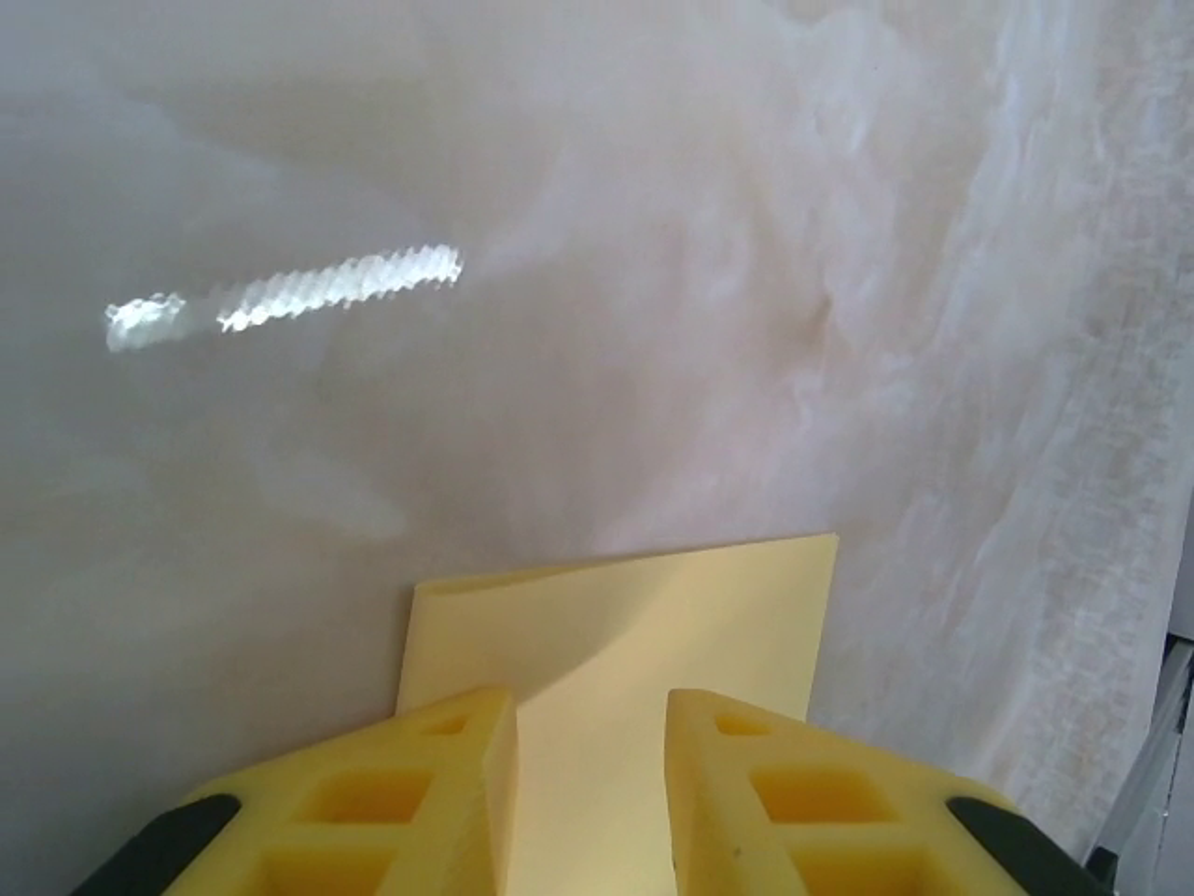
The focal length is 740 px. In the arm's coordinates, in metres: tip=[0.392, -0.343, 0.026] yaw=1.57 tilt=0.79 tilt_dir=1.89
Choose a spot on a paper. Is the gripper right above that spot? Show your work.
Paper: at (590, 644)
Spot straight below the gripper: (557, 701)
Error right in the picture ≈ 0.005 m
Error up in the picture ≈ 0.006 m
Picture right, in the arm's axes = (cos(yaw), sin(yaw)) = (cos(1.57), sin(1.57)) = (0.001, 1.000)
Picture up, in the arm's axes = (-sin(yaw), cos(yaw)) = (-1.000, 0.001)
Move = error right · picture right + error up · picture up = 0.005 · (0.001, 1.000) + 0.006 · (-1.000, 0.001) = (-0.006, 0.005) m
Target = tip + move = (0.392, -0.343) + (-0.006, 0.005) = (0.386, -0.338) m
Distance to move = √((-0.006)² + 0.005²) = 0.008 m
Lined up (within 0.02 m)? 0.008 < 0.02, so yes
